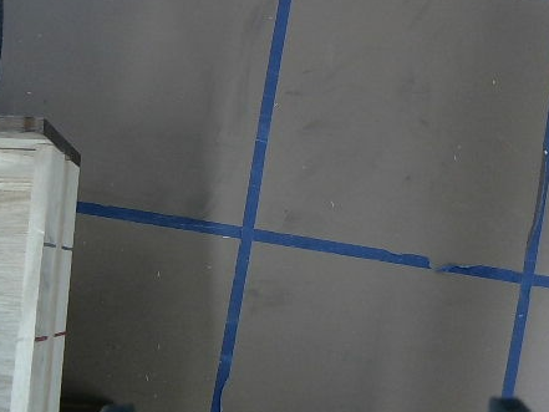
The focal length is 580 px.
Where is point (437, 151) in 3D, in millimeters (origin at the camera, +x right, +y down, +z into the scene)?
(135, -46, 483)

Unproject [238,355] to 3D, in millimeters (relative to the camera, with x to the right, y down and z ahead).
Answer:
(-30, 123, 475)

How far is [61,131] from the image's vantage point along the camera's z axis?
0.463 metres

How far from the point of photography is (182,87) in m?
0.469

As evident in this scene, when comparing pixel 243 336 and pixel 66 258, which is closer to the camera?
pixel 66 258

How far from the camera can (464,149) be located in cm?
48.4

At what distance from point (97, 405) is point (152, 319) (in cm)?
8.2

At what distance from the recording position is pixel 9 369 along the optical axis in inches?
13.71

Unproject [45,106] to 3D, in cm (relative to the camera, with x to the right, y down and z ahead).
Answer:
(-18.5, -8.0, 46.2)

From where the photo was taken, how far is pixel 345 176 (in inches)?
18.84

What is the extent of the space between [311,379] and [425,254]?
5.50 inches

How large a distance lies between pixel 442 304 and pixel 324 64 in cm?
22.2

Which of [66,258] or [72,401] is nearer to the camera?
[66,258]

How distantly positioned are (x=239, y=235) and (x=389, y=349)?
15.6 cm

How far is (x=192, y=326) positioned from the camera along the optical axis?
1.550 ft

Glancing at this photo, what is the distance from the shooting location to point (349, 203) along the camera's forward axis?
479mm

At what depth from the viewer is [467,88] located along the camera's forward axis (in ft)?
1.586

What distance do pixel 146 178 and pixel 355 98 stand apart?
0.183 metres

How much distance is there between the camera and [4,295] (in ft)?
1.161

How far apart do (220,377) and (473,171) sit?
0.887ft
